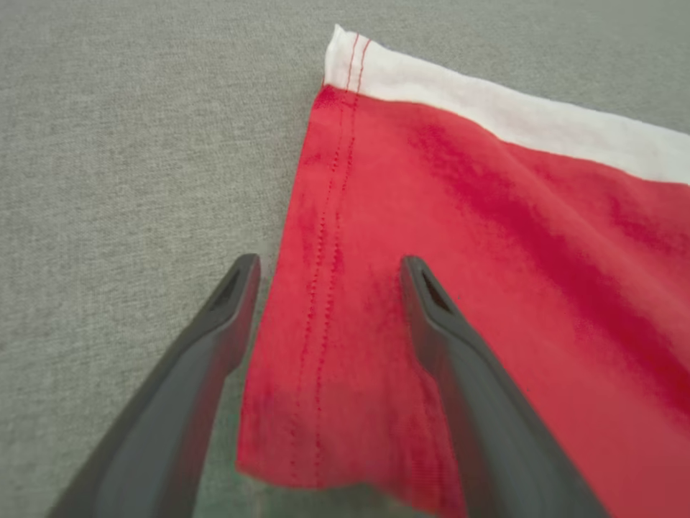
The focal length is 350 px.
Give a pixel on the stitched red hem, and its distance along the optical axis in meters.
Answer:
[324, 303], 0.111 meters

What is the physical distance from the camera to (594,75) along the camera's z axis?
21.0cm

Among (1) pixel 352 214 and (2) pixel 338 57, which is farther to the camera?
(2) pixel 338 57

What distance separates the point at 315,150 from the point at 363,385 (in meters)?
0.086

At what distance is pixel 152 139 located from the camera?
5.13 inches

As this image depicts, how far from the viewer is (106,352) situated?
96 millimetres

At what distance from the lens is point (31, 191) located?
4.40 inches

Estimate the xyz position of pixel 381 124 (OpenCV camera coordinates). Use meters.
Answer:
(0.015, -0.056, 0.145)

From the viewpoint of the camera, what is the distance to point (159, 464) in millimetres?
55

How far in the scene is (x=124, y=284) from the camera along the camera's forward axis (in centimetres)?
10.5

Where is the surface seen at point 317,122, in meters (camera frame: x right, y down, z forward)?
(-0.011, -0.055, 0.140)

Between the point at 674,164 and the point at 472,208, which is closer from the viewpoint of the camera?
the point at 472,208

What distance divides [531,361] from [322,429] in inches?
2.65

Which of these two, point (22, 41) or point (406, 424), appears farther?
point (22, 41)

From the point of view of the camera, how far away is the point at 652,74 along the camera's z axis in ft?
0.745

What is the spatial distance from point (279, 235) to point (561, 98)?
17.2 centimetres

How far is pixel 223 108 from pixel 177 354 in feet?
0.371

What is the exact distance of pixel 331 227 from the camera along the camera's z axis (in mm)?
122
